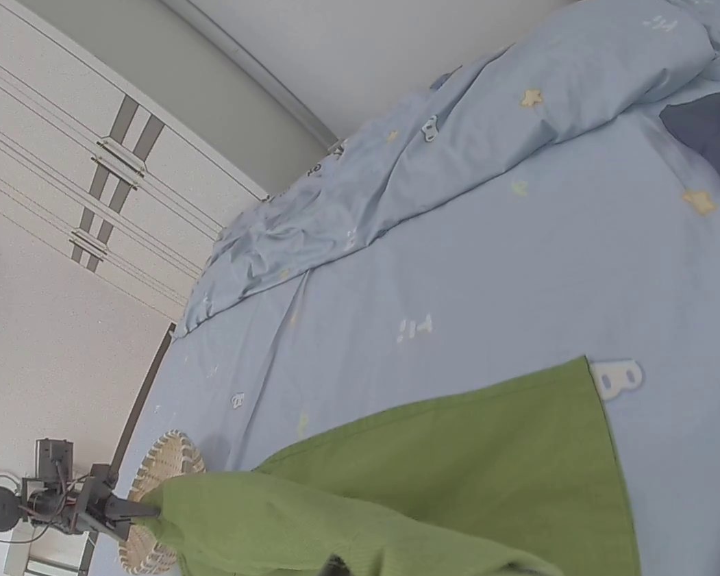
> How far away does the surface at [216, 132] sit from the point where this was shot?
Roughly 126.2 centimetres
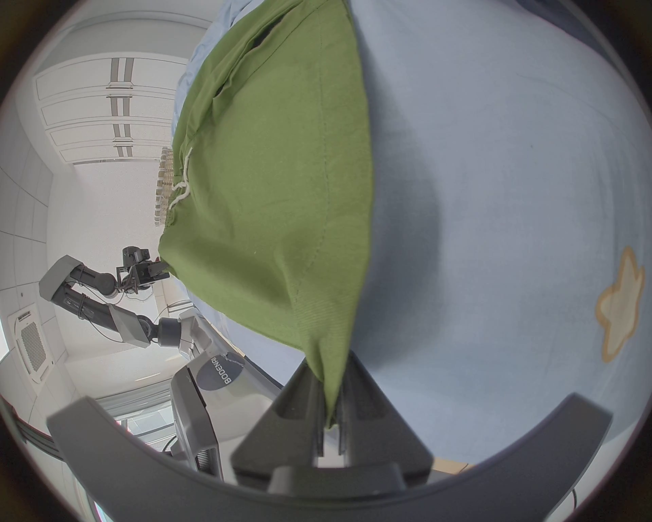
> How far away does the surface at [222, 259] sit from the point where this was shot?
Roughly 14.9 centimetres
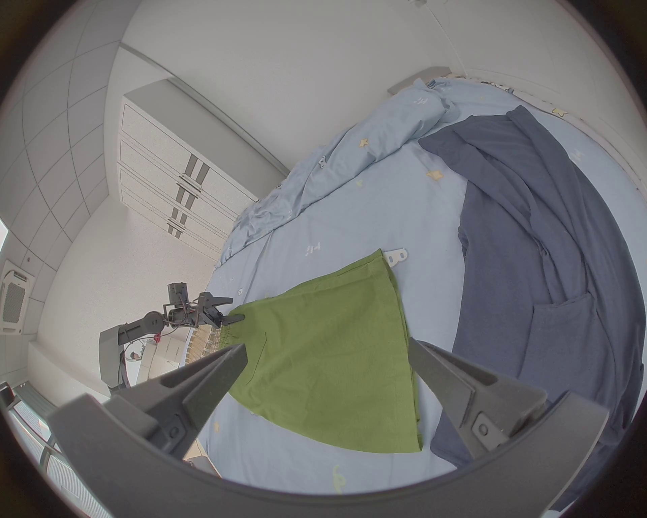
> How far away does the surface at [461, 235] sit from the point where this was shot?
Roughly 20.1 centimetres
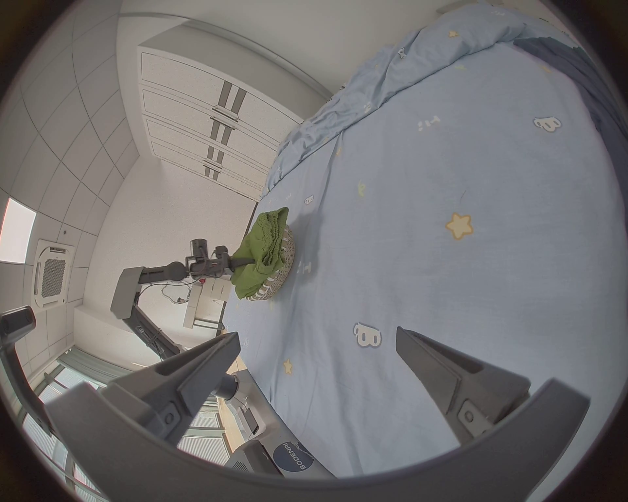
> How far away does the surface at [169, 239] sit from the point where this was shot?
Roughly 225.9 centimetres
